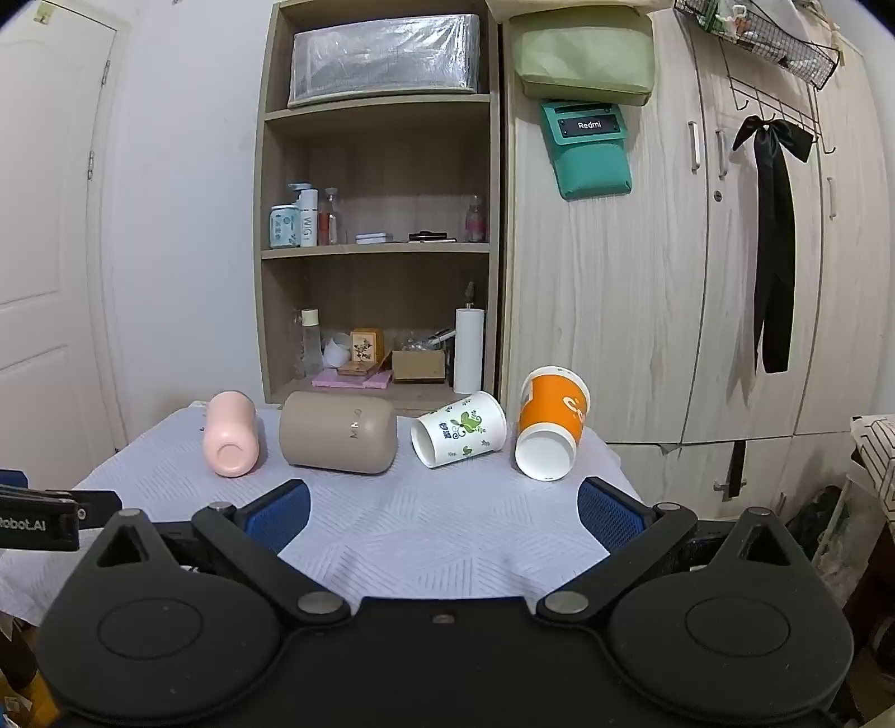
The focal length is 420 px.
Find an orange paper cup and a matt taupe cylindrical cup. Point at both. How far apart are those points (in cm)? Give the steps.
Orange paper cup: pixel (554, 392), depth ≈ 44.8 cm
Matt taupe cylindrical cup: pixel (346, 433), depth ≈ 37.7 cm
Difference across the image ≈ 21.5 cm
Depth difference = 44.8 - 37.7 = 7.1 cm
Total distance = √(difference across the image² + depth difference²) = √(21.5² + 7.1²) = 22.6 cm
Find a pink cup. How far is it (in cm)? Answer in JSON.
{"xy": [231, 433], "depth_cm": 36.9}
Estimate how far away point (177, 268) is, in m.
1.130
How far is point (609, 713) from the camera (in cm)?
3.4
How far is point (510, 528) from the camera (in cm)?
32.9
